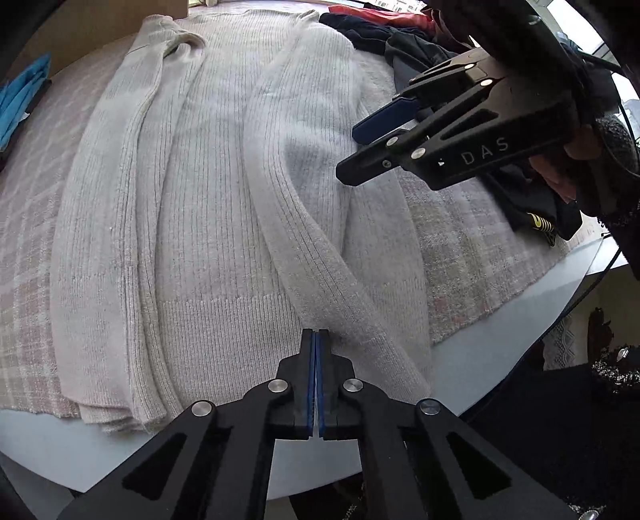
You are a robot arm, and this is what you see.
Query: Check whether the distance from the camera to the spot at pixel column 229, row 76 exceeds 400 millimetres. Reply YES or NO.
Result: NO
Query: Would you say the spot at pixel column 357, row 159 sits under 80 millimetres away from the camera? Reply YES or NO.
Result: NO
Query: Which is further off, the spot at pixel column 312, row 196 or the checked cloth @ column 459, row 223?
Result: The checked cloth @ column 459, row 223, it's more distant.
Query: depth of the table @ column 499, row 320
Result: About 178 millimetres.
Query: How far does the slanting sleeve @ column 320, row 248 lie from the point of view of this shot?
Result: Close to 127 millimetres.
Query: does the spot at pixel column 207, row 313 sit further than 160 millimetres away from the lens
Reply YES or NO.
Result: NO
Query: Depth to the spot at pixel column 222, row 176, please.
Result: I'd say 140 millimetres.
